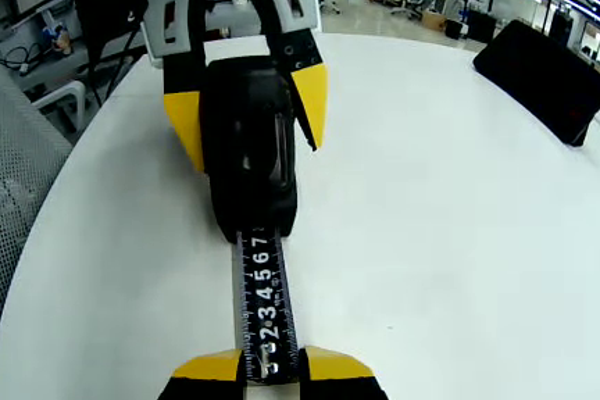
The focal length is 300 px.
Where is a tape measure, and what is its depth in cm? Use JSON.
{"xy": [267, 314], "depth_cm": 12.7}
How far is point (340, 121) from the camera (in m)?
0.243
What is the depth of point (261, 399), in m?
0.111
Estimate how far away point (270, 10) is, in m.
0.132
